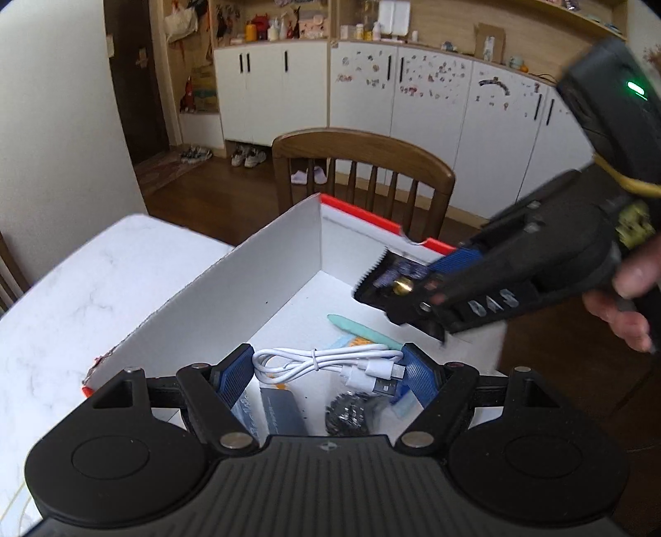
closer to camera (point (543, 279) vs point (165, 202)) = point (543, 279)
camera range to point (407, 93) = 4.7 ft
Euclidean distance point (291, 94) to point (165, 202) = 3.8 ft
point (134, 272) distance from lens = 1.3 ft
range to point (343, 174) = 6.5 ft
